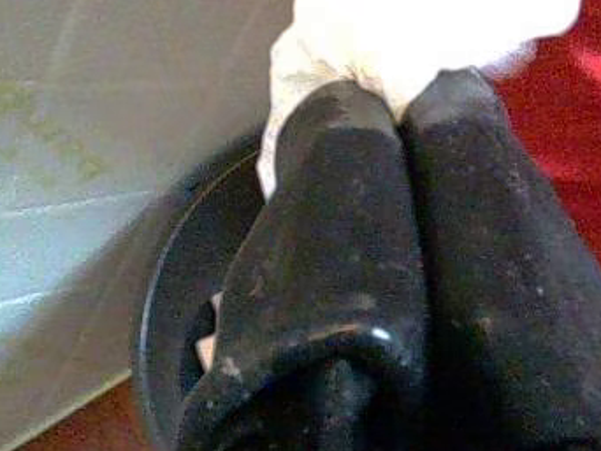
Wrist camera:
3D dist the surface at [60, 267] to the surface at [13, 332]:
0.076 metres
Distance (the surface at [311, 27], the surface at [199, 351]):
0.428 metres
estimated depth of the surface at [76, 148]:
0.395 metres
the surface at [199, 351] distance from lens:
0.494 metres
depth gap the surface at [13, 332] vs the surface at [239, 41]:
0.136 metres
